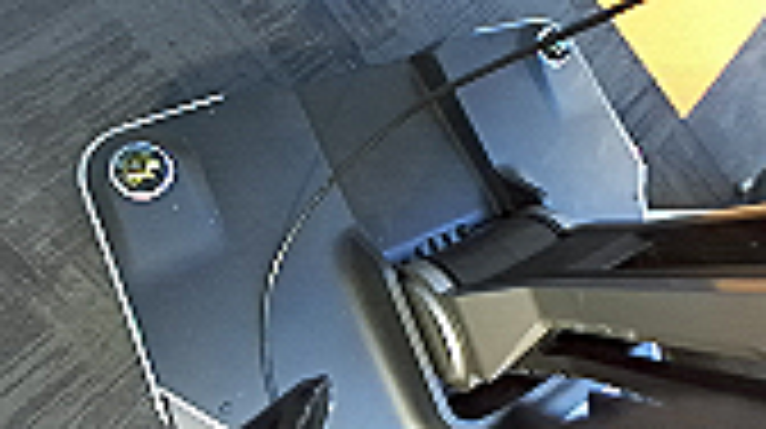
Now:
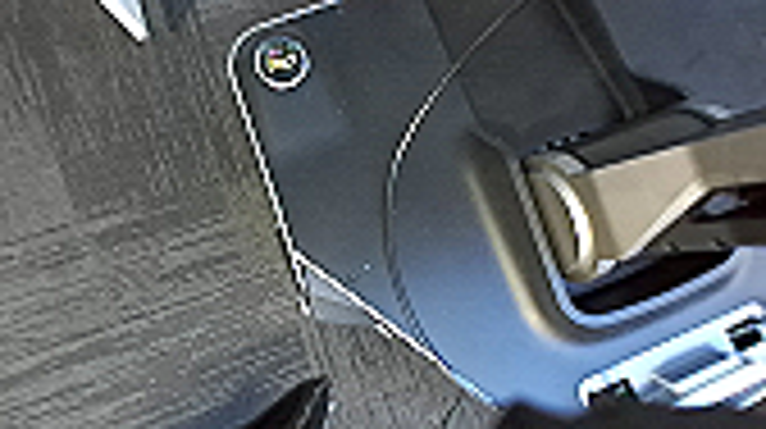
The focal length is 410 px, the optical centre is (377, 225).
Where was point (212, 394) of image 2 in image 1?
out of view
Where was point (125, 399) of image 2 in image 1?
out of view
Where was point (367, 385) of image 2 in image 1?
out of view
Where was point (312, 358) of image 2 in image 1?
out of view
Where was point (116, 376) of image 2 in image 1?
out of view
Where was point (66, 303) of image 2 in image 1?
out of view
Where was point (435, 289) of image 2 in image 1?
out of view
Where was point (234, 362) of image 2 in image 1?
out of view
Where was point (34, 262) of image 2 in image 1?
out of view
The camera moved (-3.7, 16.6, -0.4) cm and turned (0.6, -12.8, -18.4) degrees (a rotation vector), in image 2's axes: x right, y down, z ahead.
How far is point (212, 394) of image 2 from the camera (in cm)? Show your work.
Match in image 1: out of view, so can't triangulate
Depth by eye: about 65.7 cm
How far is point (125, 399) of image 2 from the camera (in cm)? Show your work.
Match in image 1: out of view, so can't triangulate
Depth by eye: about 64.0 cm
